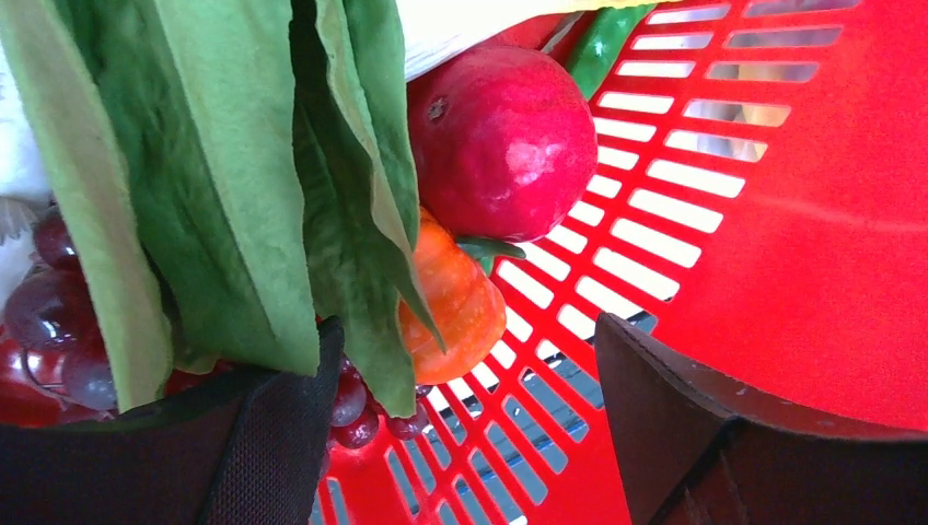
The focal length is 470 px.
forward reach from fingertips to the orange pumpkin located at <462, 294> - 1.6 centimeters.
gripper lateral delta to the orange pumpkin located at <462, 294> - Left 0.3 centimeters.
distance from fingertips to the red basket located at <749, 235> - 10.2 centimeters.
